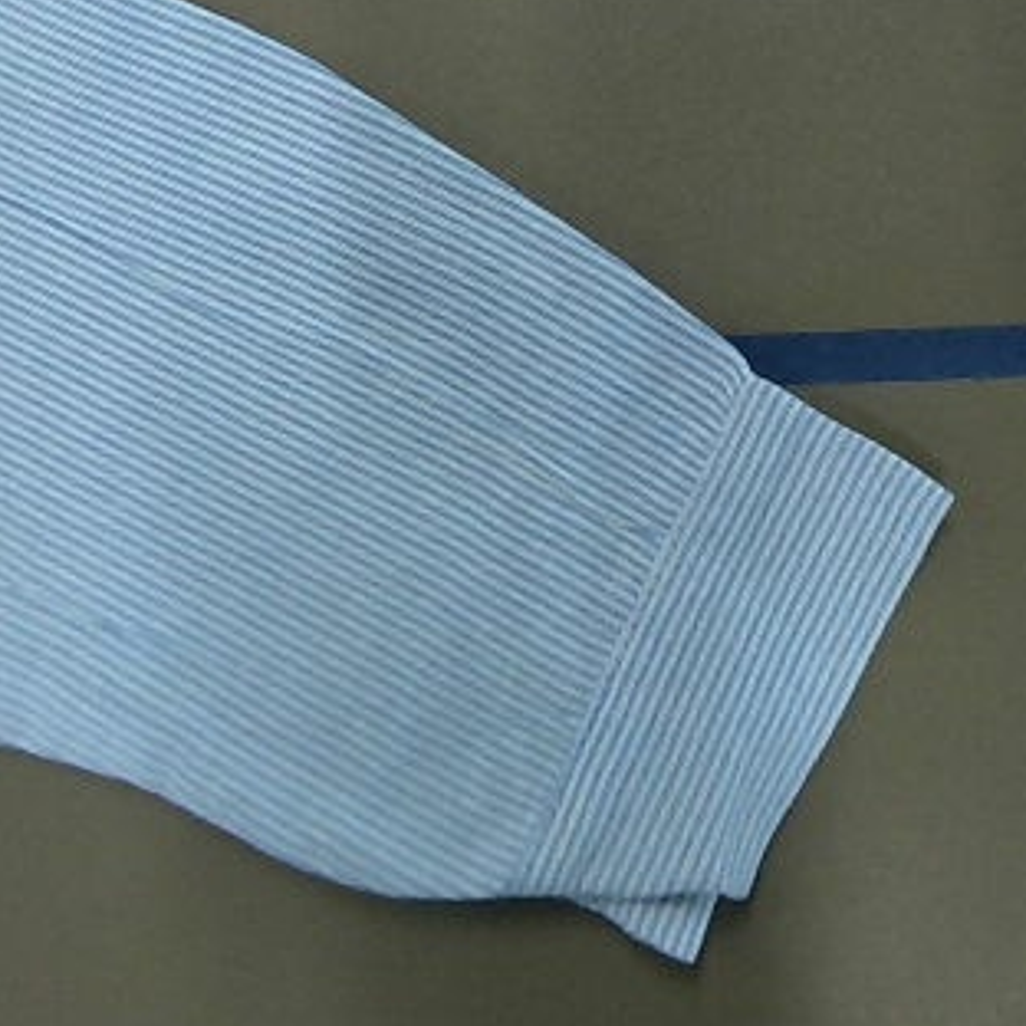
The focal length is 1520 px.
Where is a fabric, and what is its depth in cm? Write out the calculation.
Position in the image: (113, 406)
Edge pixels: (0, 741), (315, 68)
Size in the image = √((315 − 0)² + (741 − 68)²) = 743 px
Actual size ≈ 14.5 cm
Distance from the camera = focal length × actual size / size in the image = 1520 × 14.5 / 743 = 29.7 cm
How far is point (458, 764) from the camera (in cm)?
29.0
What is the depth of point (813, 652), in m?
0.287
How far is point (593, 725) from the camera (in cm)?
28.6
